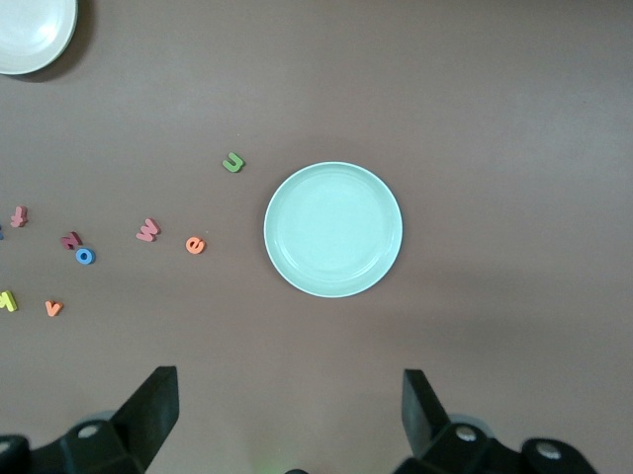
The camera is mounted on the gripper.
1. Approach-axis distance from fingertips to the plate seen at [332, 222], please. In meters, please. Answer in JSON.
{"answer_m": 0.408}
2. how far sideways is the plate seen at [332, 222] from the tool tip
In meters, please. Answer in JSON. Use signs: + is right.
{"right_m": 0.035}
